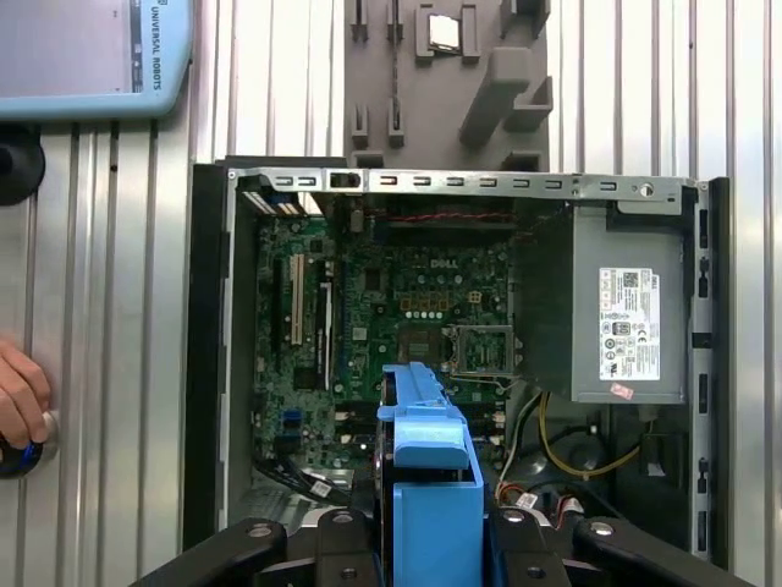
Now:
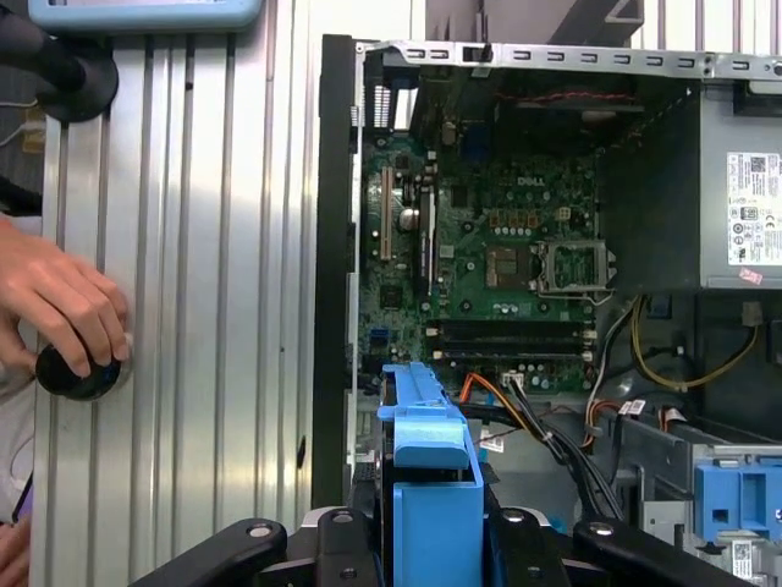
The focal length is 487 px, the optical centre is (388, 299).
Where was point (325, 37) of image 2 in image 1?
[196, 167]
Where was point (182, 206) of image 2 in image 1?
[107, 285]
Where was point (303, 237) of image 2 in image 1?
hidden
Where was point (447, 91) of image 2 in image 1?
[335, 197]
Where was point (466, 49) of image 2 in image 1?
[333, 175]
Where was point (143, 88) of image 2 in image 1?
[69, 171]
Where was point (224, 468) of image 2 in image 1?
[146, 538]
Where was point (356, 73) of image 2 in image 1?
[228, 197]
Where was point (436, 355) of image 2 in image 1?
[344, 439]
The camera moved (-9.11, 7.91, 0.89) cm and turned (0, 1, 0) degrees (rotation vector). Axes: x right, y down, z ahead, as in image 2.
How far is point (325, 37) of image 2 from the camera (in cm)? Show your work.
In image 1: (196, 167)
Lens distortion: small
Corrected for the turn = (196, 167) rotated by (0, -1, 0) degrees = (186, 166)
Parallax in x = 186 - 325 = -139 px
Pixels from centre = 186 - 388 = -202 px
Depth = (focal length × move right - pixels from centre × move ahead) / parallax = (487 × (-9.11) - (-202) × 0.89) / (-139) = (-4436.57 - (-179.78)) / (-139) = -4256.79 / (-139) = 30.6 cm
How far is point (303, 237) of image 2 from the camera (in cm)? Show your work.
In image 1: hidden, so can't triangulate
Depth by eye ≈ 47.8 cm
